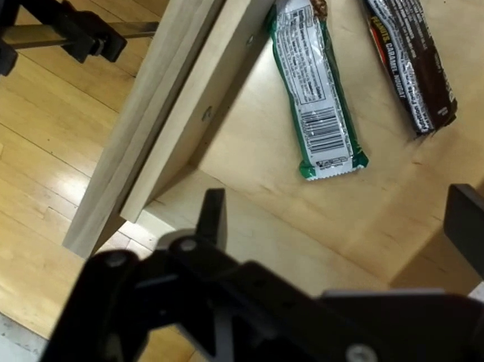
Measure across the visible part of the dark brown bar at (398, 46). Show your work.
Physical size: about 3.6 cm
Endpoints: (379, 53), (430, 35)
Apparent size = sqrt((430 - 379)^2 + (53 - 35)^2) = 54 px
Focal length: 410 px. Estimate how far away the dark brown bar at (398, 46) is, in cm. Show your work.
Distance = focal length * physical size / apparent size = 410 * 3.6 / 54 = 27.3 cm
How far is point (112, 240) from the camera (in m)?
1.255
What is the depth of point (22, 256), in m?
1.349
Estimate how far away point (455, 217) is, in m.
0.153
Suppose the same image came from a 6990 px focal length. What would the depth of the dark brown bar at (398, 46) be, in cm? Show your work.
Distance = focal length * physical size / apparent size = 6990 * 3.6 / 54 = 466.0 cm
